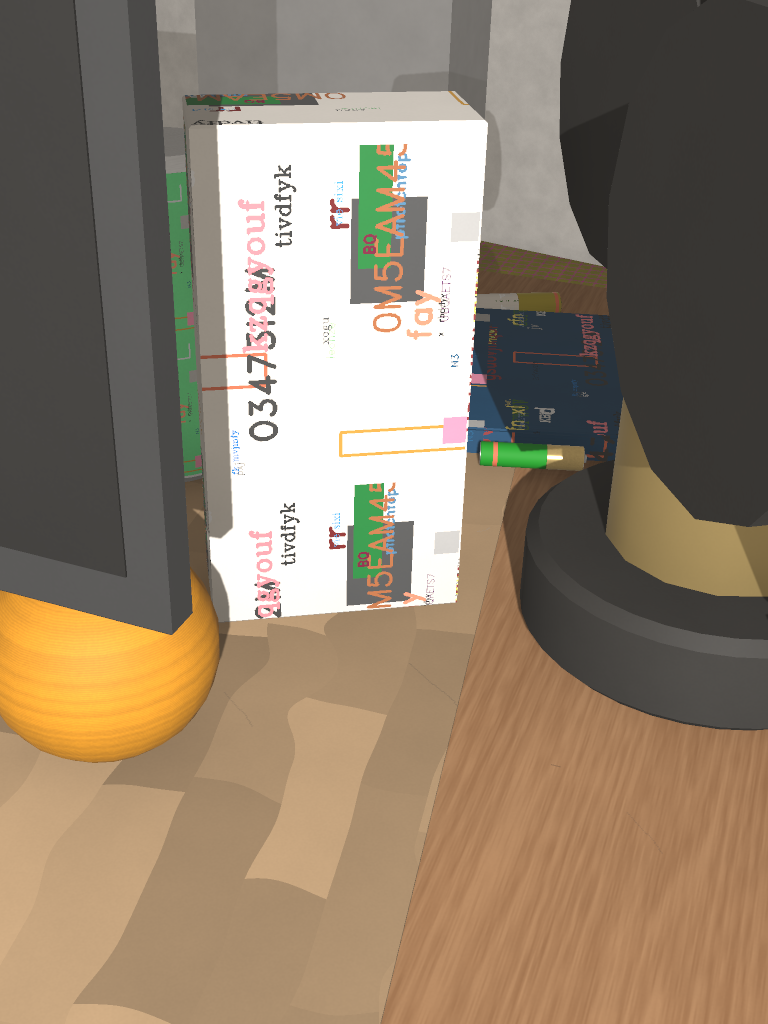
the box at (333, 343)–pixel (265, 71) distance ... 221 centimeters.
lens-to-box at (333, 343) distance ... 40 centimeters.
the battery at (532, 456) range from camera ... 54 centimeters.
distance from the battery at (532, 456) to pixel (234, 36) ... 212 centimeters.
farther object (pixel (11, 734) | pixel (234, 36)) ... Pixel (234, 36).
